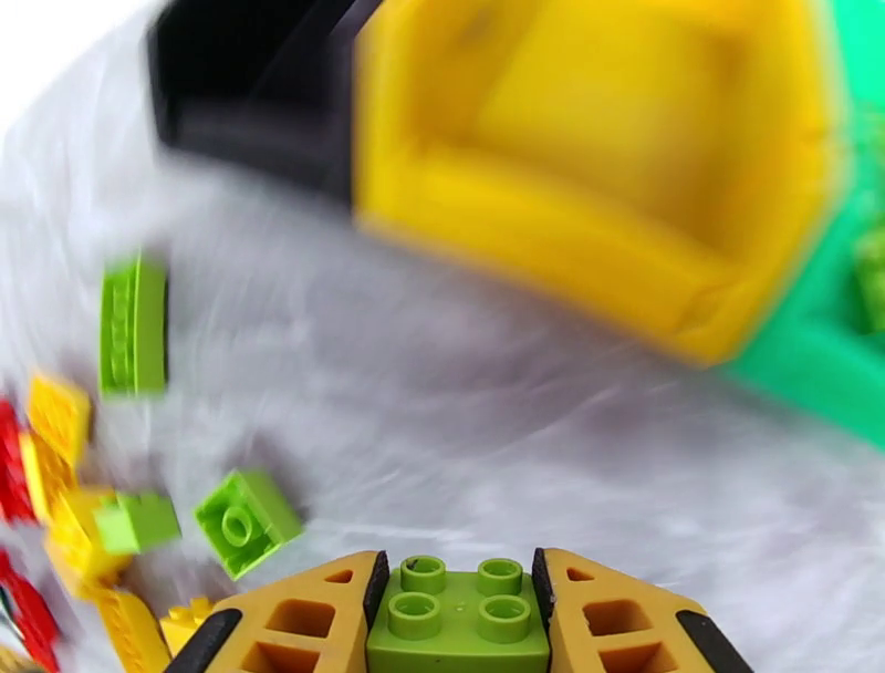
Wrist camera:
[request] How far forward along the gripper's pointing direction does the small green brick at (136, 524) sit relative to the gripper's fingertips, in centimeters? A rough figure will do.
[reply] Around 4 centimeters
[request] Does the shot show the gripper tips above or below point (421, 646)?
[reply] Above
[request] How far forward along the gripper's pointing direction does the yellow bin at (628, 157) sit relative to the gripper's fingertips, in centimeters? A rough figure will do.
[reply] Around 12 centimeters
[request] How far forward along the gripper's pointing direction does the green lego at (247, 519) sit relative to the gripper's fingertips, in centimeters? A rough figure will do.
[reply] Around 4 centimeters
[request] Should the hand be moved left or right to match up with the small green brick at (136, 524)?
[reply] Left
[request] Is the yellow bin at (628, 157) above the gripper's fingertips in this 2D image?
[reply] Yes
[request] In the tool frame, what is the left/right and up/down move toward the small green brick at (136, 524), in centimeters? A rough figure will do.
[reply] Left: 14 centimeters; down: 5 centimeters
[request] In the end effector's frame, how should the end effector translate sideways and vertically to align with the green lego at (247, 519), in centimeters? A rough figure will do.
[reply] Left: 8 centimeters; down: 4 centimeters
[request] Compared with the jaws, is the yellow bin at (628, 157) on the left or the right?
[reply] Right
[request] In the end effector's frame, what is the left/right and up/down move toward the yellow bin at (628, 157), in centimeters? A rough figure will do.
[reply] Right: 6 centimeters; up: 7 centimeters
